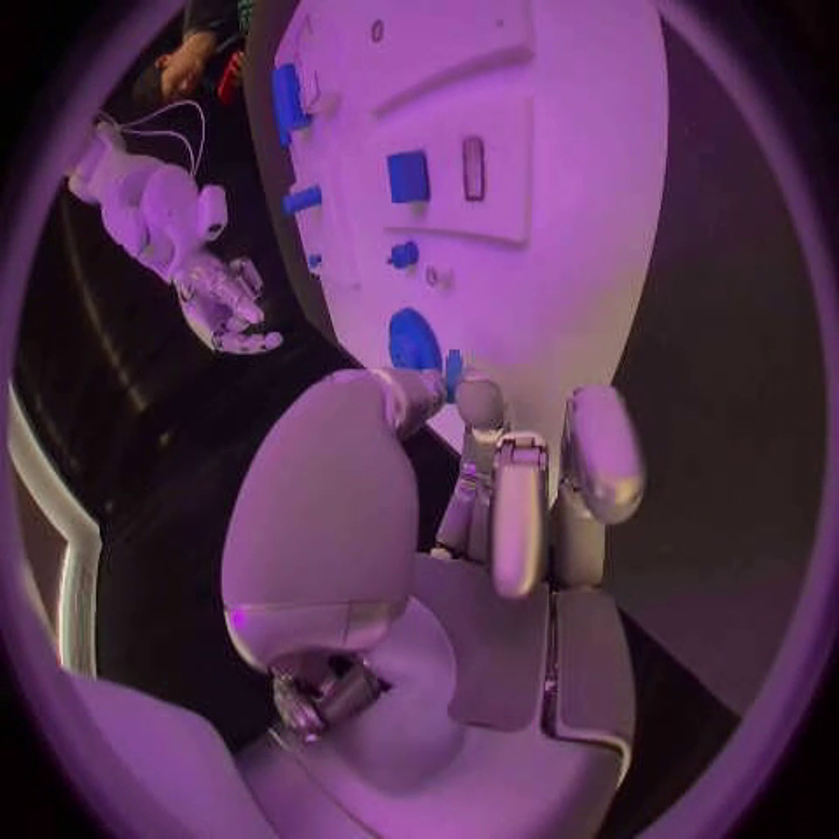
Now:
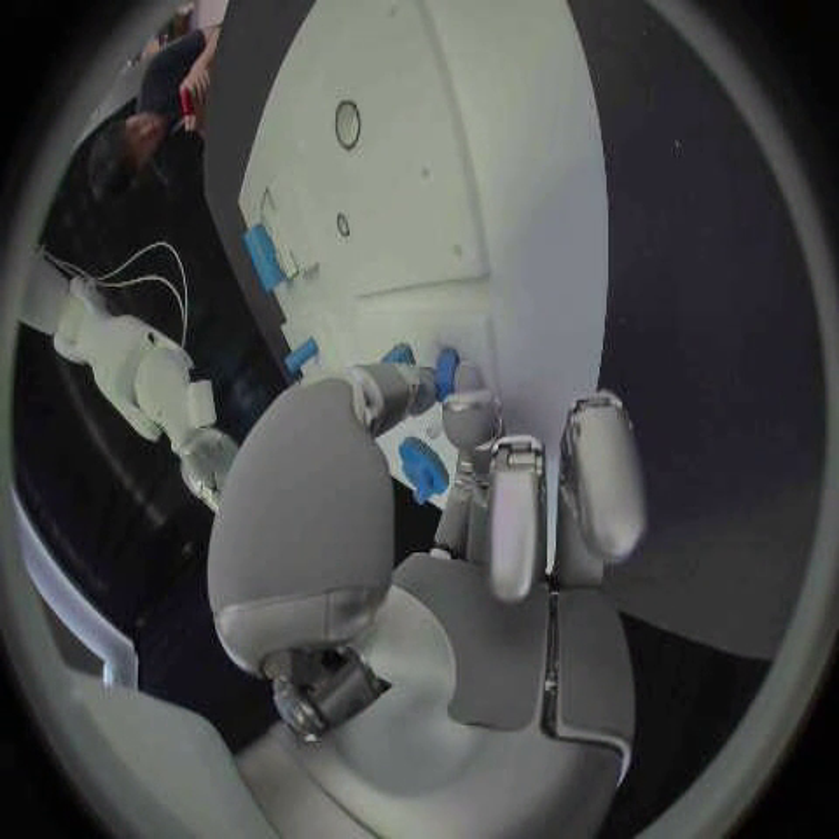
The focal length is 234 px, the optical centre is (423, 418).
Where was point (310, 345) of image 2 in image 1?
[314, 192]
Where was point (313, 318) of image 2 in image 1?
[324, 164]
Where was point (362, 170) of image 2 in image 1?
out of view
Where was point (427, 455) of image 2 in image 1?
[419, 325]
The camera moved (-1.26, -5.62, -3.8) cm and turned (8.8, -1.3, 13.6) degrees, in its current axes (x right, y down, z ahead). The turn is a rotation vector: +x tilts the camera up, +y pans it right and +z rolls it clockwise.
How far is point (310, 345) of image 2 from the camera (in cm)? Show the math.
Same point in image 1: (314, 192)
Lens distortion: too large to triangulate
Depth by eye ≈ 23.9 cm
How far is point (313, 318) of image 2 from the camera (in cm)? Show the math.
Same point in image 1: (324, 164)
Lens distortion: too large to triangulate
Depth by eye ≈ 23.5 cm
